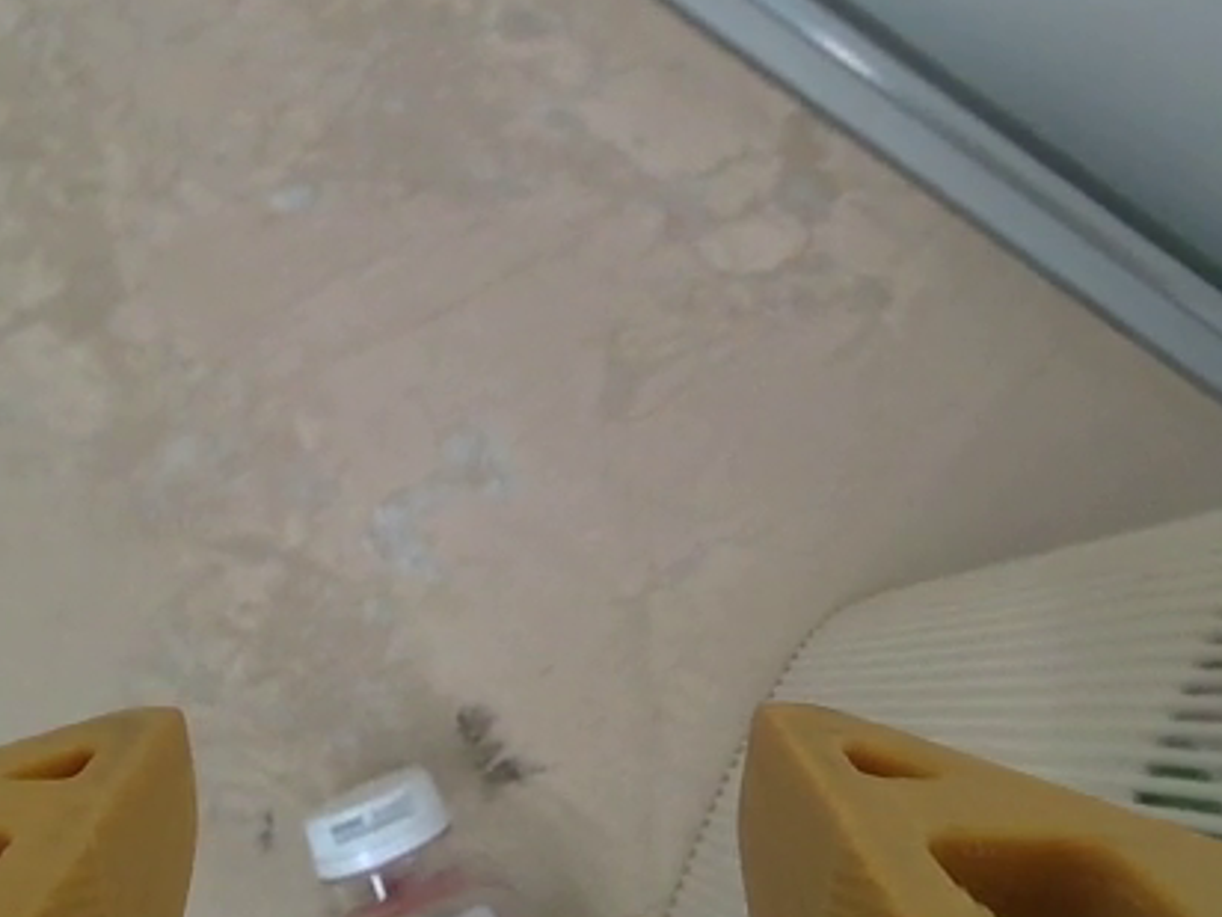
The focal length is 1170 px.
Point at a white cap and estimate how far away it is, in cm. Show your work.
Location: (387, 817)
Edges: (311, 853), (441, 795)
Size in the image = √((441 - 311)² + (853 - 795)²) = 142 px
Physical size ≈ 4.0 cm
Depth = focal length × physical size / size in the image = 1170 × 4.0 / 142 = 33.0 cm
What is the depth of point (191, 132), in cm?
41.2
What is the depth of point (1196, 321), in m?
0.49
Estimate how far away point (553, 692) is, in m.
0.39
